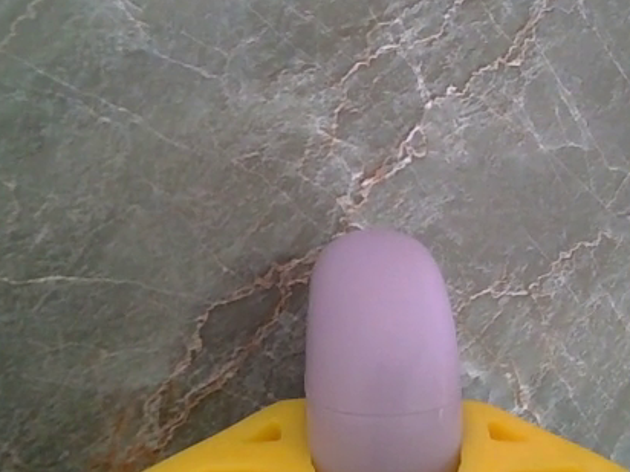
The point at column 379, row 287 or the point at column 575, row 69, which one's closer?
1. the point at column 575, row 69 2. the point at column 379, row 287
2.
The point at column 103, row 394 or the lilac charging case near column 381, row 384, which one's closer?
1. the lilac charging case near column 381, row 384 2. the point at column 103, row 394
1.
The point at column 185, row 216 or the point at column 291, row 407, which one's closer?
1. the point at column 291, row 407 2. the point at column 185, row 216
1.
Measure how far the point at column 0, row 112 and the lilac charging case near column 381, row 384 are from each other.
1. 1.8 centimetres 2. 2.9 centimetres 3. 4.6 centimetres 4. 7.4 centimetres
4.
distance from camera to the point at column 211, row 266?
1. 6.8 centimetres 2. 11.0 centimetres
2.
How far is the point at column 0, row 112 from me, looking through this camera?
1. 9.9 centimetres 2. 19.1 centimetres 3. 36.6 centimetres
1.
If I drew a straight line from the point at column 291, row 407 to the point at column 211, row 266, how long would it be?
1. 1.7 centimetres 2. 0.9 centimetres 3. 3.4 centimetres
3.
